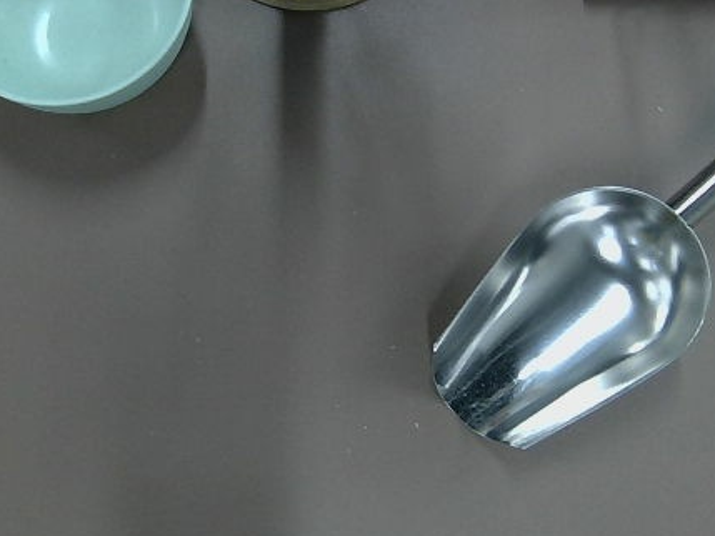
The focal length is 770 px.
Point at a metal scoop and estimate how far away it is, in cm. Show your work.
Location: (594, 298)
Edge pixels: (597, 188), (691, 341)
Size in the image = √((691 − 597)² + (341 − 188)²) = 180 px
Real size ≈ 8.9 cm
Distance = focal length × real size / size in the image = 770 × 8.9 / 180 = 38.1 cm
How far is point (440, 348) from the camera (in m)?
0.40
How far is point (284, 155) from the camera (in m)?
0.44
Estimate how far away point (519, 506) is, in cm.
40.5
